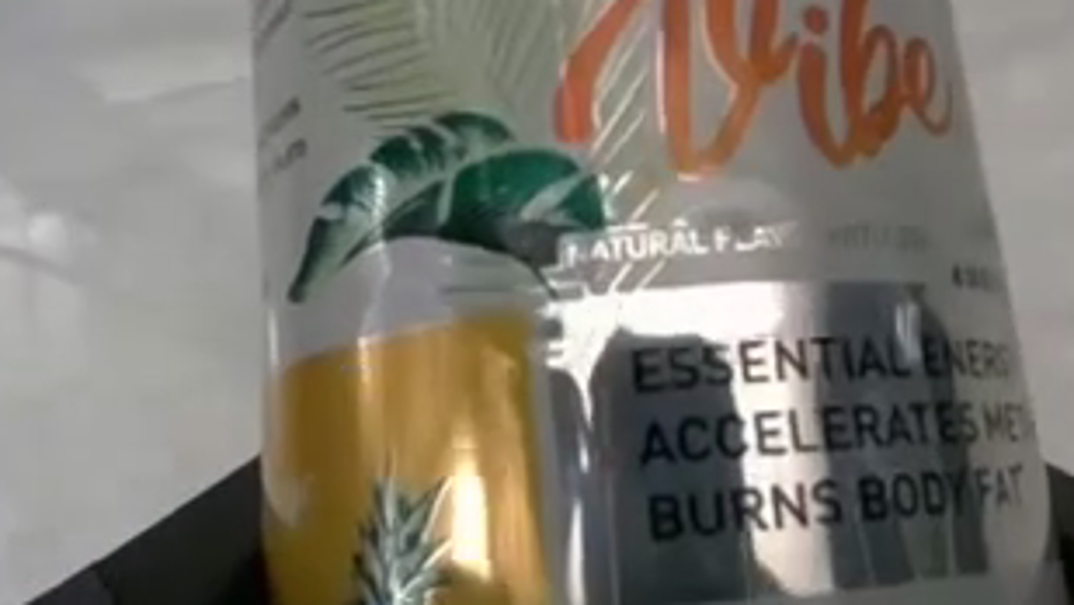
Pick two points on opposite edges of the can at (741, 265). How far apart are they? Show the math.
Physical size ≈ 5.1 cm
Endpoints: (261, 279), (1001, 258)
Size in pixels = √((1001 - 261)² + (279 - 258)²) = 740 px
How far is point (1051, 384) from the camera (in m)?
0.14
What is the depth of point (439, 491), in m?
0.07
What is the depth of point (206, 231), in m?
0.15
